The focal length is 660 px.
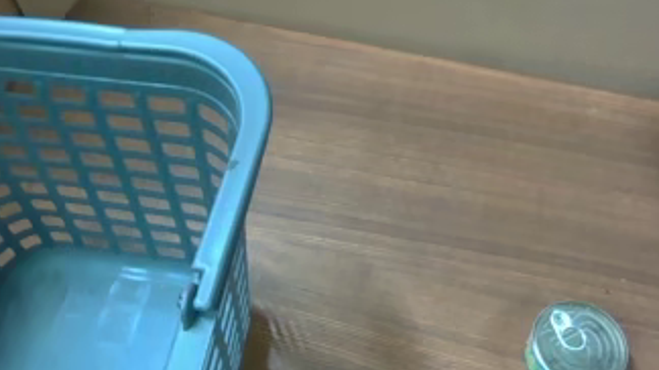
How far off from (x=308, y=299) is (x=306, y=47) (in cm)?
33.2

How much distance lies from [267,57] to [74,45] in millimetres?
401

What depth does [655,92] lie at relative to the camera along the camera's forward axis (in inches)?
29.08

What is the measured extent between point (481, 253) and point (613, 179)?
16.5 centimetres

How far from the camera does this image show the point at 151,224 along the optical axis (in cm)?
54.7

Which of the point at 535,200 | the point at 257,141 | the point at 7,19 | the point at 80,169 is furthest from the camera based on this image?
the point at 535,200

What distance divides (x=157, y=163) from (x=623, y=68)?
20.73 inches

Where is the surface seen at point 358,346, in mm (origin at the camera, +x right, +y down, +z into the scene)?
(25, 140, 580)

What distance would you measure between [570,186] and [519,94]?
0.129m

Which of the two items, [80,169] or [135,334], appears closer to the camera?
[80,169]

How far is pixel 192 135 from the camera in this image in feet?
1.453

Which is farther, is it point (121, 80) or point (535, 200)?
point (535, 200)

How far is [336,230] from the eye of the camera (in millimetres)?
647

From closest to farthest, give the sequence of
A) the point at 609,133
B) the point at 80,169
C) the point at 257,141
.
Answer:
the point at 257,141 → the point at 80,169 → the point at 609,133

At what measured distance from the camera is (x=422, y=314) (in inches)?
23.40

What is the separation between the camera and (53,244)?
0.596 metres

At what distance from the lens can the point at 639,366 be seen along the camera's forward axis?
558 mm

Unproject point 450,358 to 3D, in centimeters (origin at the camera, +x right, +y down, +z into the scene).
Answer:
(10.3, 14.9, 57.0)

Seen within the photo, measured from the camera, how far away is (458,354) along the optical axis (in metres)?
0.571

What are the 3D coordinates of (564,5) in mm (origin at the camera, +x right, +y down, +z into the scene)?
(245, -188, 683)

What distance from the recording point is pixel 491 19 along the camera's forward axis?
725 millimetres

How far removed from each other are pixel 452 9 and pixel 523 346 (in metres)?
0.372

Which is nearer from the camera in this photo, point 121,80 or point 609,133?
point 121,80
